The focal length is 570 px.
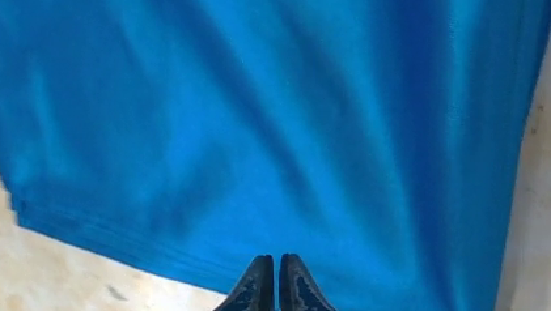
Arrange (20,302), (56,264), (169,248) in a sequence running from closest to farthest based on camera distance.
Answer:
1. (169,248)
2. (56,264)
3. (20,302)

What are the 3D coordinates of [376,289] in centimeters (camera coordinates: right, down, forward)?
(3.4, 4.5, 18.7)

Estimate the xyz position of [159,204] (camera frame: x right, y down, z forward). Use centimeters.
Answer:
(-4.8, 2.0, 23.3)

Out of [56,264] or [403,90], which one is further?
[56,264]

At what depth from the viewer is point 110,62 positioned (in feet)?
0.72

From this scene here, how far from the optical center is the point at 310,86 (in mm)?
176

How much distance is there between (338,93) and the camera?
0.17m

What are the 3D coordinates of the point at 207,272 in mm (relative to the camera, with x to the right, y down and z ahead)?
(-28, 49, 233)

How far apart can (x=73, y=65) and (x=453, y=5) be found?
154mm

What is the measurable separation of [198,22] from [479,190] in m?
0.10

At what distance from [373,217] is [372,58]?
0.166 feet

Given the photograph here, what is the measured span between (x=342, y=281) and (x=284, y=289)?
0.08m

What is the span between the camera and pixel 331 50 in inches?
6.60

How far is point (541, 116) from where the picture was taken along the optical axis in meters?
0.15

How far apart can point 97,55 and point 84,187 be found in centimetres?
6.4

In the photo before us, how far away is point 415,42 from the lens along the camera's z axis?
154 mm

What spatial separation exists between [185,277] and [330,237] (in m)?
0.08

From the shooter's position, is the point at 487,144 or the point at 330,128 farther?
the point at 330,128

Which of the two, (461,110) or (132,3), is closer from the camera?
(461,110)

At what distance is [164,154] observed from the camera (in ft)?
0.73

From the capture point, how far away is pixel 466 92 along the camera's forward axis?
0.490 feet

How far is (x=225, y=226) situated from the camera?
217 millimetres

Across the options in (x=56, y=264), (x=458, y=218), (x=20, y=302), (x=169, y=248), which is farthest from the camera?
(x=20, y=302)
